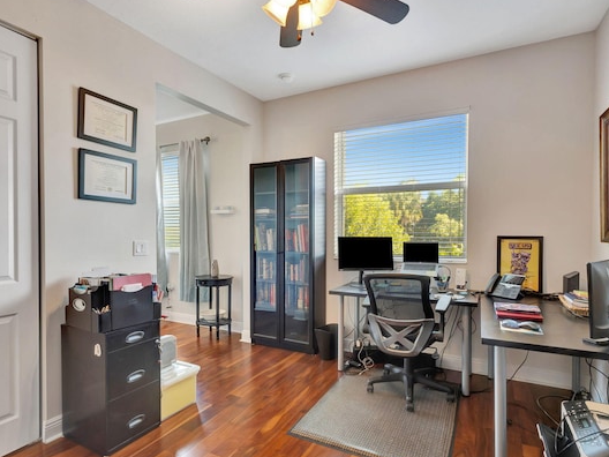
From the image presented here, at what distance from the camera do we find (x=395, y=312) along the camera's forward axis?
2441 millimetres

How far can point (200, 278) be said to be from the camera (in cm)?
393

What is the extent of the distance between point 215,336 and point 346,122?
2.86 m

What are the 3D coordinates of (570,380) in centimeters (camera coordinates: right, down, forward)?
(209, 119, 260)

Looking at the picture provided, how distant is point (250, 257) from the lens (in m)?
3.75

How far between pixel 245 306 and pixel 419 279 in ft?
7.31

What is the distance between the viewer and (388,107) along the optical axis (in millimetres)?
3298

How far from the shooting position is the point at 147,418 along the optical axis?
2.09 metres

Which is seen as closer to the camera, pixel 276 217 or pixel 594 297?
pixel 594 297

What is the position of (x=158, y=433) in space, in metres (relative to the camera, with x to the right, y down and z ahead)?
(-0.90, 1.27, 2.08)

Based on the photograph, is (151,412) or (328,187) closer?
(151,412)

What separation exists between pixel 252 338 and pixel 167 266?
1784mm

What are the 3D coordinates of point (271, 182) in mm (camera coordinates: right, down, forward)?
(-362, -504, 3719)

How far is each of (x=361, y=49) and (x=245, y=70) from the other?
1113 mm

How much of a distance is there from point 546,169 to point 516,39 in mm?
1045

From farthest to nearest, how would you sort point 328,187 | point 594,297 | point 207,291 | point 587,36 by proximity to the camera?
point 207,291
point 328,187
point 587,36
point 594,297

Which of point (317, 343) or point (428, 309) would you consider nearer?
point (428, 309)

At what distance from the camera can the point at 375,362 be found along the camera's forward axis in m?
3.13

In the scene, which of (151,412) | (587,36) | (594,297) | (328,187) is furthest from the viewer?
(328,187)

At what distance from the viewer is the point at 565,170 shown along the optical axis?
260cm

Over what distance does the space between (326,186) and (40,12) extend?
2.55 meters

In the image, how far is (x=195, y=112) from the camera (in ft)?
14.1

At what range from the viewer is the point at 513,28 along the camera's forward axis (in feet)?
8.12
